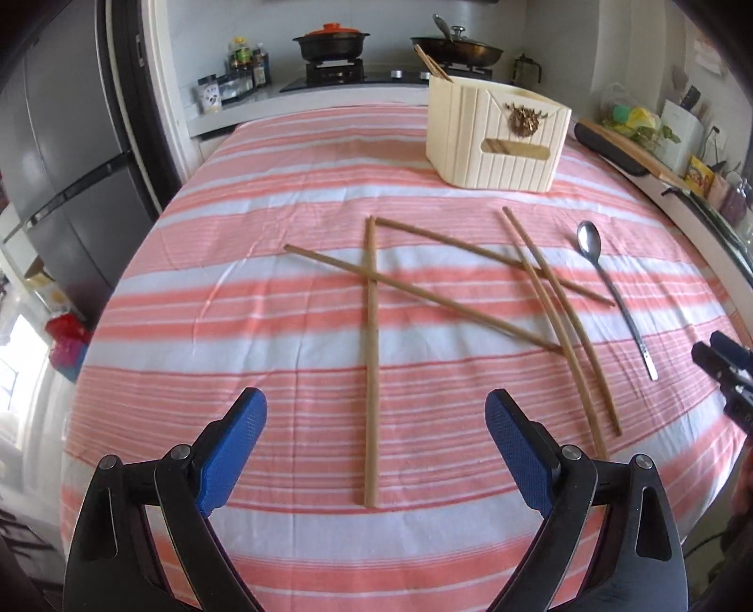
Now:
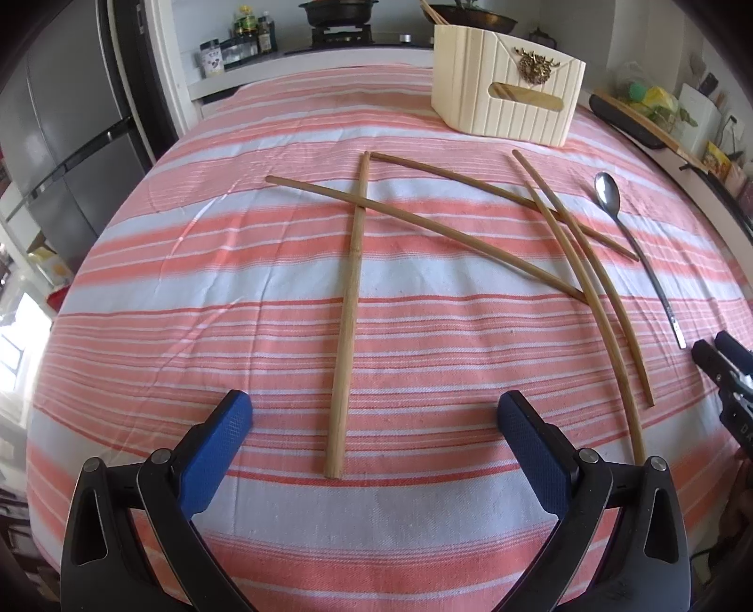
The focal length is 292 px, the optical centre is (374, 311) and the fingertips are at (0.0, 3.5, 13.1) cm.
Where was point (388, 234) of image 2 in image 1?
[397, 305]
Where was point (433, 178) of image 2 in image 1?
[432, 244]
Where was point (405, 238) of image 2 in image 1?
[412, 309]
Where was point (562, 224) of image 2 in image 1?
[545, 281]
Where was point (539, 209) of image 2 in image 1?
[525, 268]
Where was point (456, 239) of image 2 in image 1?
[454, 309]
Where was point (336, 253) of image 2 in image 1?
[356, 325]
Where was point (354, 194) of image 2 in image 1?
[365, 266]
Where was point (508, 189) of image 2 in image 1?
[499, 250]
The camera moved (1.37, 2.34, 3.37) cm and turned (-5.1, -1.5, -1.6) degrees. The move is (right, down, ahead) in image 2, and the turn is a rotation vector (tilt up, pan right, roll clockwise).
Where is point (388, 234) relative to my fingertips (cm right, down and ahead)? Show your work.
Match in image 1: (397, 305)
Lens distortion: small
With the camera's turn undone = (397, 305) rotated by (5.1, 1.5, 1.6) degrees = (405, 280)
Shift in y = 280 - 234 = 46 px
Pixels from centre = 280 - 311 = -31 px
Depth = (focal length * move down - pixels from centre * move ahead) / shift = (292 * 2.34 - (-31) * 3.37) / 46 = (683.28 - (-104.47)) / 46 = 787.75 / 46 = 17.1 cm
Right of the camera: about 0.9 cm
Down from the camera: about -4.7 cm
From the fingertips = (right, down, depth) - fingertips = (0.9, -4.7, 17.1) - (0.0, 3.5, 13.1) = (0.9, -8.2, 4.0) cm
If I closed now, would that point be between the fingertips? no
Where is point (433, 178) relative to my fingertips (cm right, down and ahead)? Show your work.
Match in image 1: (432, 244)
Lens distortion: too large to triangulate
Estimated depth: about 20.1 cm
Right of the camera: about 4.5 cm
Down from the camera: about -10.1 cm
From the fingertips = (right, down, depth) - fingertips = (4.5, -10.1, 20.1) - (0.0, 3.5, 13.1) = (4.5, -13.6, 7.0) cm
If I closed now, would that point be between the fingertips? no
